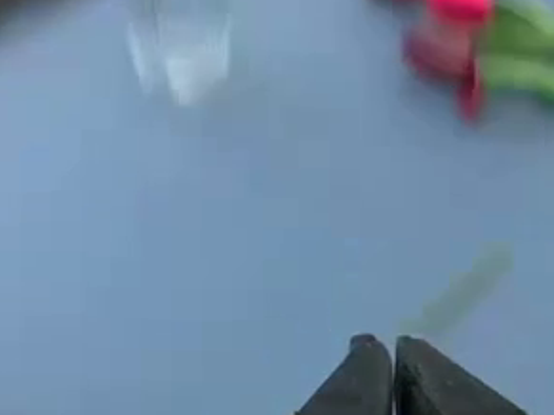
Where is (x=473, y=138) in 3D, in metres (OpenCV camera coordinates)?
(0.128, -0.045, 0.395)

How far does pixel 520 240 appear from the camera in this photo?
0.353m

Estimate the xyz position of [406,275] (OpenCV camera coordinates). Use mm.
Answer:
(72, 38, 336)

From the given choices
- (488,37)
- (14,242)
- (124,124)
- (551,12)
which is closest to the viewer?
(14,242)

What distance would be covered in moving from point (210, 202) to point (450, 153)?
0.505ft

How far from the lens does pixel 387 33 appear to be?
447mm

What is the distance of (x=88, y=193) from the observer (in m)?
0.359

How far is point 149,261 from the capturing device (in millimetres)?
335

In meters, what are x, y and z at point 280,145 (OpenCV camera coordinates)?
(0.003, -0.037, 0.385)

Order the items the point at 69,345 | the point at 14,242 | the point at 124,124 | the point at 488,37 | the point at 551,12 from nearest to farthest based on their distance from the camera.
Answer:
1. the point at 69,345
2. the point at 14,242
3. the point at 124,124
4. the point at 488,37
5. the point at 551,12

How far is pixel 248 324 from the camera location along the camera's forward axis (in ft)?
1.038

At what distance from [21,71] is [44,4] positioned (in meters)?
0.063

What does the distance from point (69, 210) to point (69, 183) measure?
18 millimetres

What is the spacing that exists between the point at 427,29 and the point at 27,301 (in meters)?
0.296

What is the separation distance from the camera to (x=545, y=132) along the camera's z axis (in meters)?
0.402

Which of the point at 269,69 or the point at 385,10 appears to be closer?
the point at 269,69

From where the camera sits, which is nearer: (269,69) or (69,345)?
(69,345)

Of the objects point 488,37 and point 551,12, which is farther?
point 551,12

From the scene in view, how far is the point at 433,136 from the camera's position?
395 mm

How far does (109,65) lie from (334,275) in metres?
0.204

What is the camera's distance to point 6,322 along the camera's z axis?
12.30 inches

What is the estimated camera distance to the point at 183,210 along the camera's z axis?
0.355m

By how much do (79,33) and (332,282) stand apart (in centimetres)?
24.2
